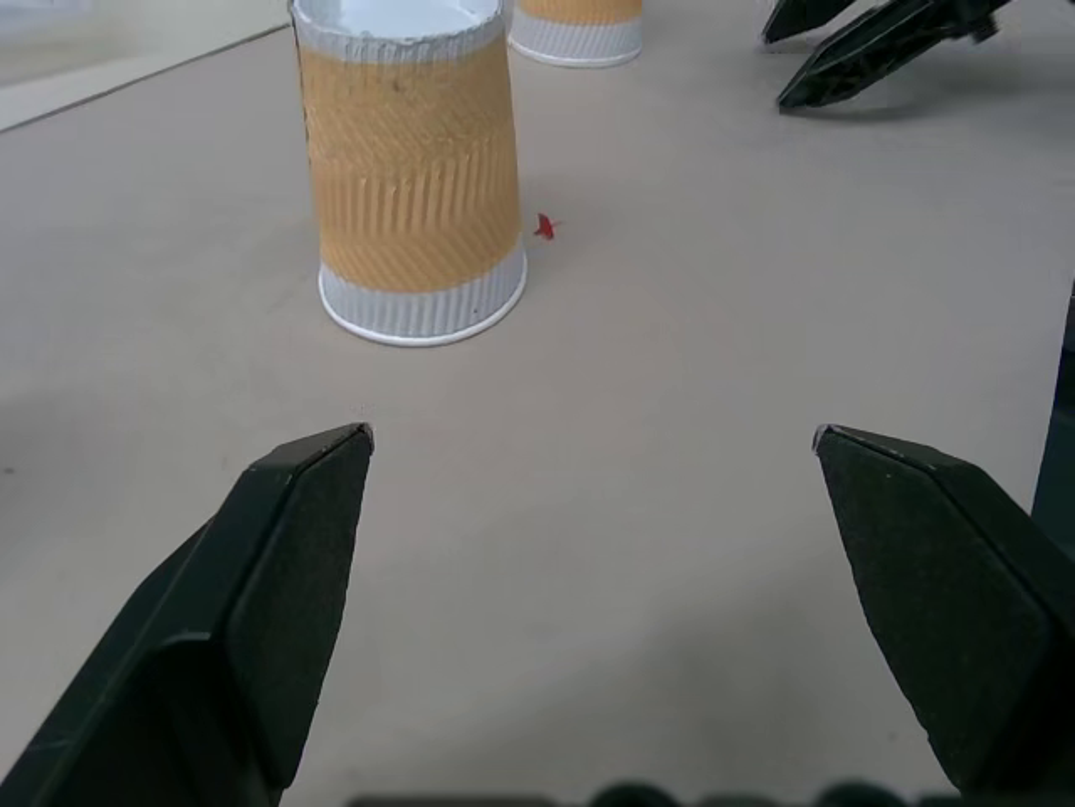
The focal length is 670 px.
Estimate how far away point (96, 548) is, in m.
0.15
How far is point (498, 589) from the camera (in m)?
0.15
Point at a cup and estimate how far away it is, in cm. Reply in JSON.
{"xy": [405, 76], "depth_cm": 15.3}
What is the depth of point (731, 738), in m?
0.13
